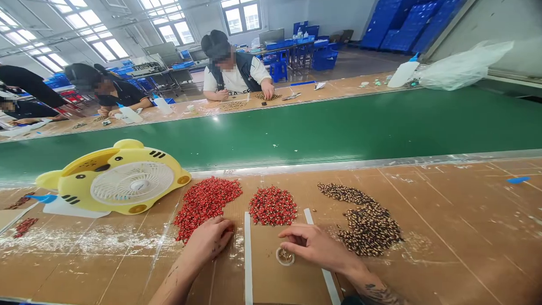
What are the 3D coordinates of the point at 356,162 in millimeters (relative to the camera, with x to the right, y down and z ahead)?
(293, 47, 545)

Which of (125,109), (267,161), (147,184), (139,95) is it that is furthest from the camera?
(139,95)

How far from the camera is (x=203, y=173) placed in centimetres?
52.2

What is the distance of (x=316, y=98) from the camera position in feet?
3.112

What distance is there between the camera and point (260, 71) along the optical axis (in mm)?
1054

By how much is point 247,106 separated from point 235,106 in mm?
101

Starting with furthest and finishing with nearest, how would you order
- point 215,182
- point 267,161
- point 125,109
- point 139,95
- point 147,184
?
1. point 139,95
2. point 125,109
3. point 267,161
4. point 215,182
5. point 147,184

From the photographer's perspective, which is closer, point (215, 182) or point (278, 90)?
point (215, 182)

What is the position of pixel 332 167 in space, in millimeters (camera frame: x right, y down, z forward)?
(207, 69, 525)

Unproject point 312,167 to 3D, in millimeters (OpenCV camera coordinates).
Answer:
(141, 71, 525)

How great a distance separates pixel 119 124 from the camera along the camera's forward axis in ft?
3.226

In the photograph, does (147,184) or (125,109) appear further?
(125,109)

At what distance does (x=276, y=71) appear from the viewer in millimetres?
2944

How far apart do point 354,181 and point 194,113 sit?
107.1 centimetres

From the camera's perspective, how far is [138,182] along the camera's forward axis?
333 mm

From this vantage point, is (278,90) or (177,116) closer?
(177,116)

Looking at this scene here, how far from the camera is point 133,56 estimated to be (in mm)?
3294

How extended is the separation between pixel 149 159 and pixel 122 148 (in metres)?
0.069

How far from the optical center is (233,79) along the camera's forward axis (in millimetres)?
1102

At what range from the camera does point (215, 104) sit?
3.357 ft

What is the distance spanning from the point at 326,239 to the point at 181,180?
461 millimetres

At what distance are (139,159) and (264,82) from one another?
3.304 feet

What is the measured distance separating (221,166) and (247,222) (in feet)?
1.051
